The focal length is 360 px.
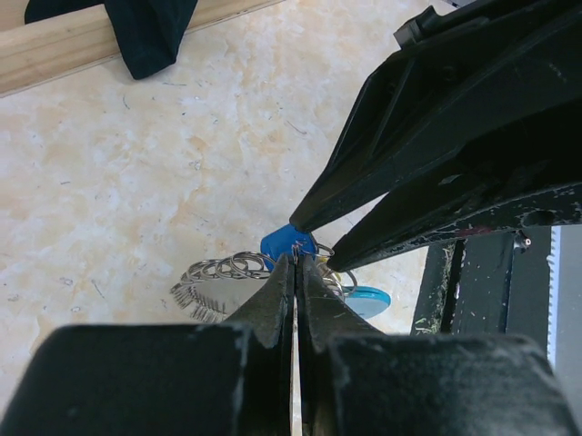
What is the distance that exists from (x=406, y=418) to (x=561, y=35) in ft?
0.319

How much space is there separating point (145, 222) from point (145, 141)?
0.087 m

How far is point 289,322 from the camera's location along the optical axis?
84mm

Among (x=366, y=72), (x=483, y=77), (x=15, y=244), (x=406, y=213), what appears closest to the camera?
(x=483, y=77)

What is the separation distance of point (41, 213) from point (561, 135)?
365 mm

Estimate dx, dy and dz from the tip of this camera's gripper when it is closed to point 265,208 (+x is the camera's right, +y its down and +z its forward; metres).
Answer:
(-0.031, -0.029, 0.213)

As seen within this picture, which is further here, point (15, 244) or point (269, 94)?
point (269, 94)

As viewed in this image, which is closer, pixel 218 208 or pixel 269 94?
pixel 218 208

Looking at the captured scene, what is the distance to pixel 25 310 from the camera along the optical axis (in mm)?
280

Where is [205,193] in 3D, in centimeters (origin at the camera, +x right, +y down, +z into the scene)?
(-9.0, -2.4, 35.2)

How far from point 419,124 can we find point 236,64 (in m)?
0.358

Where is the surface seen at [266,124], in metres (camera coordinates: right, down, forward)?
(-0.032, -0.105, 0.397)

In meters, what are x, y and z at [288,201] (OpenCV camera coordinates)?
(-0.007, -0.018, 0.372)

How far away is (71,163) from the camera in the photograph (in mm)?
328

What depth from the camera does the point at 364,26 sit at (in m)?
0.494

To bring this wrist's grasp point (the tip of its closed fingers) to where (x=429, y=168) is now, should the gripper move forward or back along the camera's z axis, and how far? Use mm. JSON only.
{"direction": "back", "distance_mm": 32}

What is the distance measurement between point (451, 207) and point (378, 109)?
0.055 m

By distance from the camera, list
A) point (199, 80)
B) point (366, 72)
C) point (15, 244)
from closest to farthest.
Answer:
point (15, 244)
point (199, 80)
point (366, 72)

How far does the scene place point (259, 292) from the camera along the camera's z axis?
103 mm

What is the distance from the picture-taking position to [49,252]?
0.298 metres

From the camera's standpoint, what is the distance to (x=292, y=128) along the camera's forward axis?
15.91 inches

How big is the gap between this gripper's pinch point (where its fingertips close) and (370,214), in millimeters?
39

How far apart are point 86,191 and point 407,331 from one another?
1.164ft

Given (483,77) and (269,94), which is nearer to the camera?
(483,77)

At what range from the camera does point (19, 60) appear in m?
0.314

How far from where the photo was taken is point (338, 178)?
0.454 ft

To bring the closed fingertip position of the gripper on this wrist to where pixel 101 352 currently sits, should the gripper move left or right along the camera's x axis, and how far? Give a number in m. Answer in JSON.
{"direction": "left", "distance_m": 0.019}
